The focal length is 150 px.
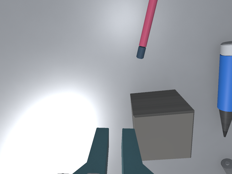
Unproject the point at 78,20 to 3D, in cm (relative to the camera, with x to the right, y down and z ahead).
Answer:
(-3.5, -6.2, 13.9)

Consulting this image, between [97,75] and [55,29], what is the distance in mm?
59

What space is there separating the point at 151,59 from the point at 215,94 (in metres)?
0.080

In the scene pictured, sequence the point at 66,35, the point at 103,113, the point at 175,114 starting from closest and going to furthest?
the point at 175,114, the point at 66,35, the point at 103,113

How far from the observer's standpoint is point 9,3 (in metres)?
0.136

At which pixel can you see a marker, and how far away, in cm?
(225,86), 14.2 cm

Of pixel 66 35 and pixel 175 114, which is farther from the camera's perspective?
pixel 66 35

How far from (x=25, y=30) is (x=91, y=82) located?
8.0 centimetres

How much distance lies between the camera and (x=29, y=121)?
7.07 inches

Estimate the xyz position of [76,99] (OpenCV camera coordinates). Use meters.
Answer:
(-0.044, 0.014, 0.168)

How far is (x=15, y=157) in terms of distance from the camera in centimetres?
20.0

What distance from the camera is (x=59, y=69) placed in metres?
0.156

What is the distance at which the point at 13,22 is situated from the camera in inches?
5.57

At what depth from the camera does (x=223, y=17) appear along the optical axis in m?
0.135

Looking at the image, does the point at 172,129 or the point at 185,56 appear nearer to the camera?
the point at 172,129

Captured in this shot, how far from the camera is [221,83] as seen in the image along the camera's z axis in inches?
5.70

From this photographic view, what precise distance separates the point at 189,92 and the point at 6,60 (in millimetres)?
193

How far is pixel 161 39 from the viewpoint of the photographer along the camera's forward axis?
14.3cm

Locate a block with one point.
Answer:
(162, 124)
